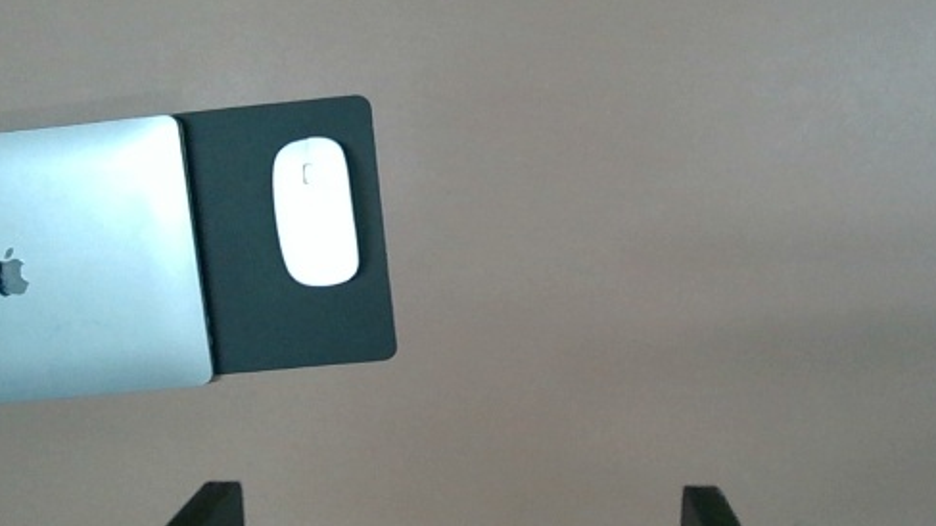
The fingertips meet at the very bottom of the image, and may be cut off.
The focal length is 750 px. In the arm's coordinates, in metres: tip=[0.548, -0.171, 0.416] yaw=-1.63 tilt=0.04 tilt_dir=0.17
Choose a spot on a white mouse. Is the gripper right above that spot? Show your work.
White mouse: at (313, 196)
Where the gripper would land: (501, 293)
Error right in the image ≈ -0.141 m
Error up in the image ≈ 0.079 m
Image right, in the arm's axes = (cos(yaw), sin(yaw)) = (cos(-1.63), sin(-1.63)) = (-0.059, -0.998)
Image up, in the arm's axes = (-sin(yaw), cos(yaw)) = (0.998, -0.059)
Move = error right × image right + error up × image up = -0.141 × (-0.059, -0.998) + 0.079 × (0.998, -0.059) = (0.087, 0.136) m
Target = tip + move = (0.548, -0.171) + (0.087, 0.136) = (0.635, -0.035) m
Distance to move = √(0.087² + 0.136²) = 0.161 m
Lined up (within 0.02 m)? 0.161 ≥ 0.02, so no
